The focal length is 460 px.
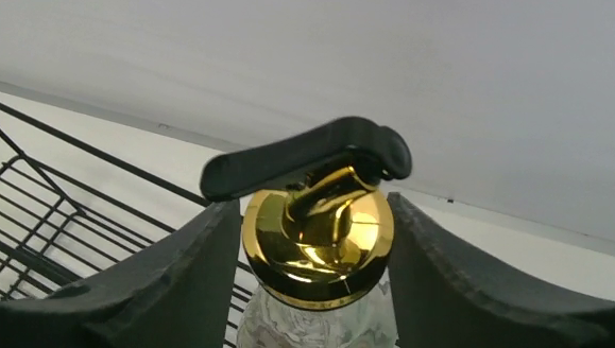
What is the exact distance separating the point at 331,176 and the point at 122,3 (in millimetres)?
460

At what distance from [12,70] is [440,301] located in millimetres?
768

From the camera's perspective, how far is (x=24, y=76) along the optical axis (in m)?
0.677

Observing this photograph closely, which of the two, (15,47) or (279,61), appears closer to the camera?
(279,61)

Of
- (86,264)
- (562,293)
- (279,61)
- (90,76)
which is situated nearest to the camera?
(562,293)

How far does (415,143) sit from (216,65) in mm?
238

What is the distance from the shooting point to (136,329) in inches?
2.66

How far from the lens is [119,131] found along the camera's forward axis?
646mm

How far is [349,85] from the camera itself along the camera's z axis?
0.462 m

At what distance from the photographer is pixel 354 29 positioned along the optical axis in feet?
1.308

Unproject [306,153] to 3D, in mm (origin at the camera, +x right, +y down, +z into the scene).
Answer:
(0, -4, 93)

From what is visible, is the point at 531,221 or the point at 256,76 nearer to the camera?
the point at 256,76

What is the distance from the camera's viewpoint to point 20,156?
1.511 ft

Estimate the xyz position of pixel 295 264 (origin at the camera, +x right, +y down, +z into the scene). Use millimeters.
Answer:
(-3, 22, 115)

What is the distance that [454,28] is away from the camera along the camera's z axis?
14.30 inches

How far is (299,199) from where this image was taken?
108 mm

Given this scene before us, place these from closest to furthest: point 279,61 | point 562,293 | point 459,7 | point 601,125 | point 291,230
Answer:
point 562,293
point 291,230
point 459,7
point 601,125
point 279,61

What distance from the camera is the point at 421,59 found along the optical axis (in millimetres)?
403

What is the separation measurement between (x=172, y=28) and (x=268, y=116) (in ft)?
0.483

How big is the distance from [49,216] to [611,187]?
638 millimetres

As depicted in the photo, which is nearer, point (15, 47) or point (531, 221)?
point (531, 221)

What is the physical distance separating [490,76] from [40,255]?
20.43 inches

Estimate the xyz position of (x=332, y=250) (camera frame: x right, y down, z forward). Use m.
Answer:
(0.006, 0.019, 0.114)
